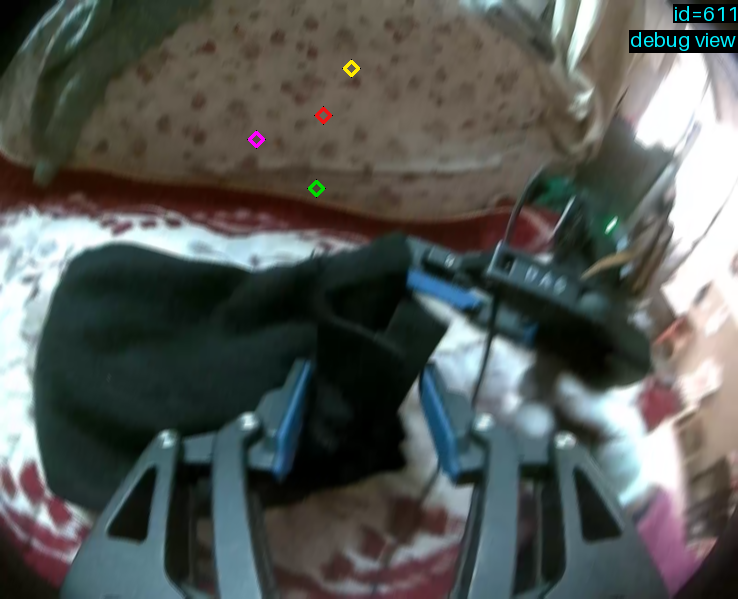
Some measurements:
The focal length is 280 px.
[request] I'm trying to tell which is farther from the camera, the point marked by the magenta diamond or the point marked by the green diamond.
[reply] My answer is the point marked by the green diamond.
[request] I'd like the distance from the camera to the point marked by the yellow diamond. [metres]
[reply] 0.355m.
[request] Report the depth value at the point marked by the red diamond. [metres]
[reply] About 0.365m.
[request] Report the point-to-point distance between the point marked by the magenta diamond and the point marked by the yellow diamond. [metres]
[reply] 0.206m or so.
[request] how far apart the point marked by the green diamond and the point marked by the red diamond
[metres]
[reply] It's about 0.119m.
